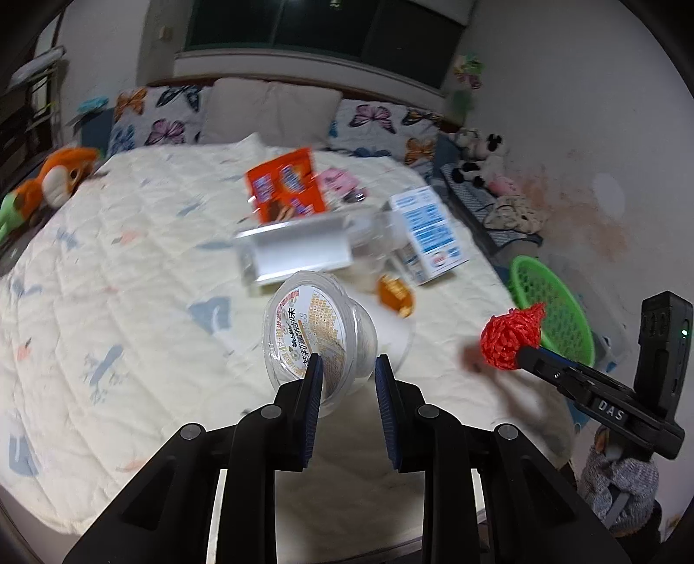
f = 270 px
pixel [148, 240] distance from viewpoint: 26.1 cm
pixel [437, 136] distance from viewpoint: 116.1 cm
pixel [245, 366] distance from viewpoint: 19.9 cm
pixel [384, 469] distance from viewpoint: 16.9 cm
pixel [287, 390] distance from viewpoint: 9.2 cm
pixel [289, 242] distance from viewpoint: 26.3 cm
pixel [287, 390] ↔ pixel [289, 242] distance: 19.7 cm
